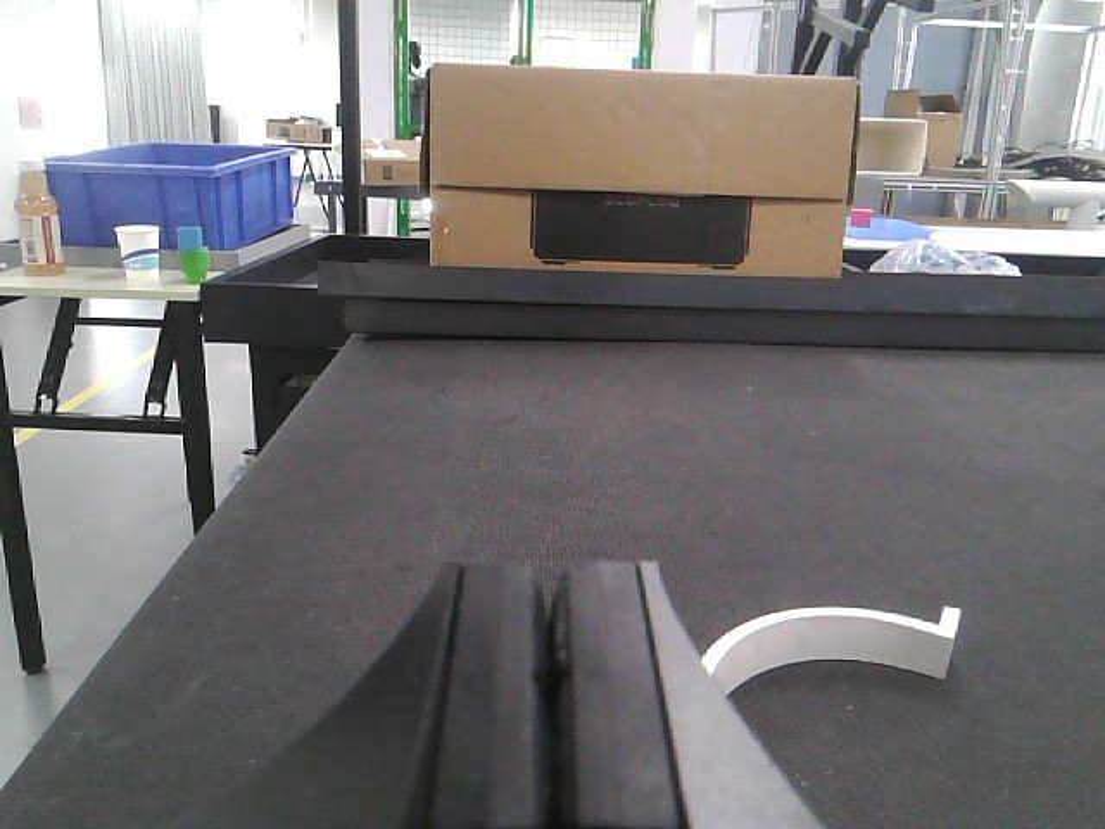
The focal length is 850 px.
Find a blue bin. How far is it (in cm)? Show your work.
Location: (225, 189)
Edges: (51, 192), (291, 198)
Apparent size = sqrt((291 - 51)^2 + (198 - 192)^2) = 240 px
Actual size: about 42.2 cm
Depth = focal length * actual size / apparent size = 850 * 42.2 / 240 = 149.5 cm
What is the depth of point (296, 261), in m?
1.52
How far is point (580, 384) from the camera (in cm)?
79.3
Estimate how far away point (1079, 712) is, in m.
0.37
